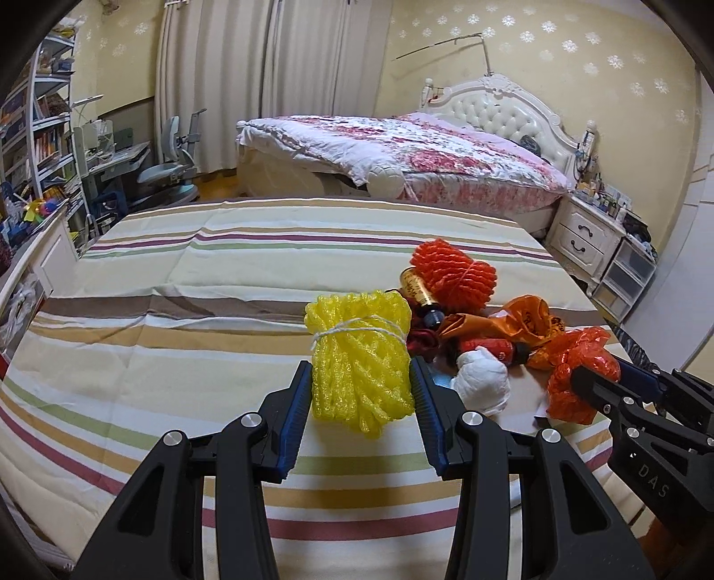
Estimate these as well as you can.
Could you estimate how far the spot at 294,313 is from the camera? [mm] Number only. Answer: 228
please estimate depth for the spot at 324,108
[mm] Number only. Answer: 2460
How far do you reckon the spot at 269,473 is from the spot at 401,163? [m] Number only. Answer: 0.773
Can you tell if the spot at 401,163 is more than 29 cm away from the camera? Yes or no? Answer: yes
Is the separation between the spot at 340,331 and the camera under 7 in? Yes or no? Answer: yes
